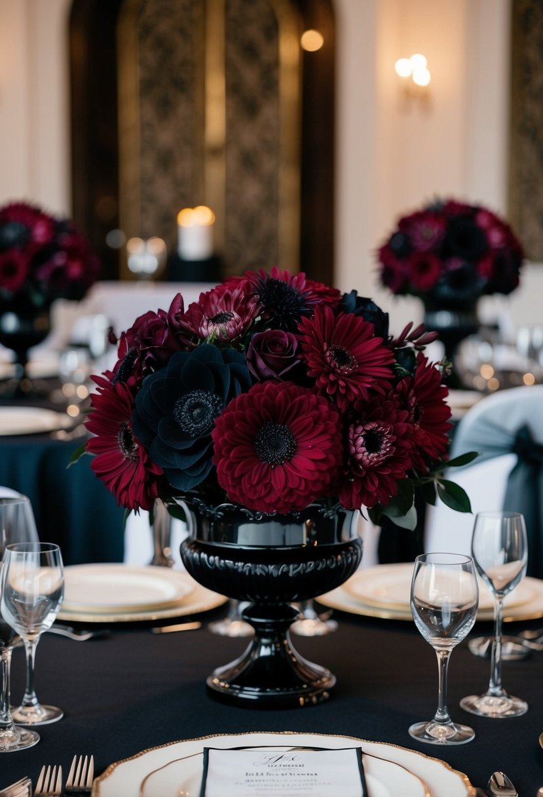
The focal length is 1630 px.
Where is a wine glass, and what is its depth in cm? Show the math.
Pixel: (500, 580)
Endpoints: (494, 716), (502, 512)
Size in pixels = sqrt((502 - 494)^2 + (716 - 512)^2) = 204 px
True size ≈ 22.0 cm
Distance from the camera = focal length * true size / size in pixels = 1630 * 22.0 / 204 = 175.8 cm
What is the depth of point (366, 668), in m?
1.80
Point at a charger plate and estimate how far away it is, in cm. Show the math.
Pixel: (132, 594)
Endpoints: (65, 592), (226, 598)
Size in pixels = sqrt((226 - 65)^2 + (598 - 592)^2) = 161 px
True size ≈ 19.8 cm
Distance from the camera = focal length * true size / size in pixels = 1630 * 19.8 / 161 = 200.5 cm
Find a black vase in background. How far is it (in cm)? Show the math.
Pixel: (270, 590)
Endpoints: (268, 515), (273, 706)
Size in pixels = sqrt((273 - 268)^2 + (706 - 515)^2) = 191 px
True size ≈ 19.9 cm
Distance from the camera = focal length * true size / size in pixels = 1630 * 19.9 / 191 = 169.8 cm
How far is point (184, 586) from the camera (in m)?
2.04
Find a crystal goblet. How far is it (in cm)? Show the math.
Pixel: (443, 630)
Endpoints: (441, 742), (444, 553)
Size in pixels = sqrt((444 - 441)^2 + (742 - 553)^2) = 189 px
True size ≈ 18.7 cm
Distance from the camera = focal length * true size / size in pixels = 1630 * 18.7 / 189 = 161.3 cm
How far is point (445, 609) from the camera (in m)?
1.60
